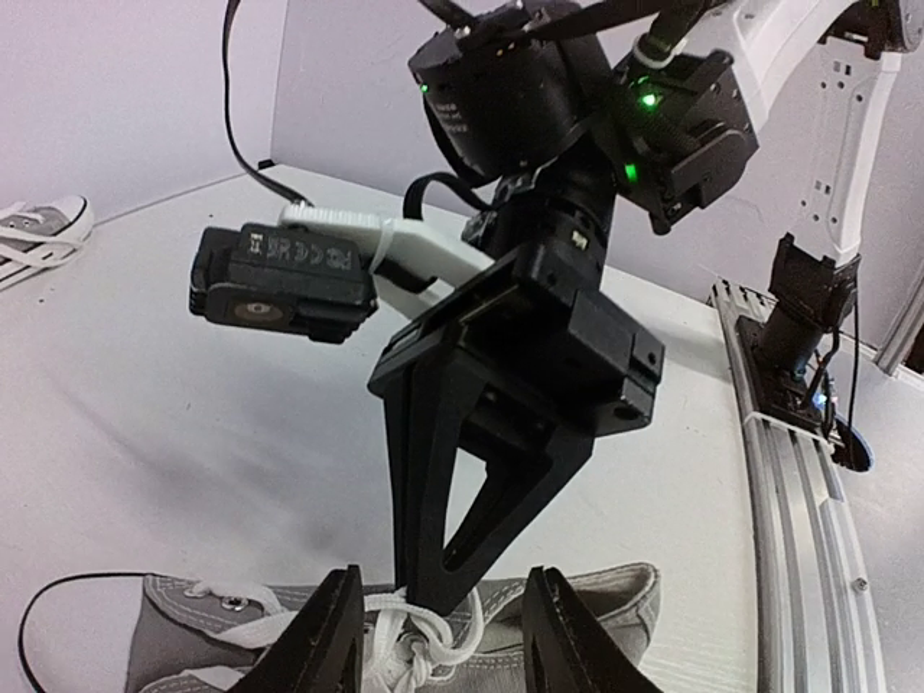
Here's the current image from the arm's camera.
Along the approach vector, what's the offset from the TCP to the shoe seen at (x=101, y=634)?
1.8 cm
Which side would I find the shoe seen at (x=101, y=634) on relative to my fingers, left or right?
left
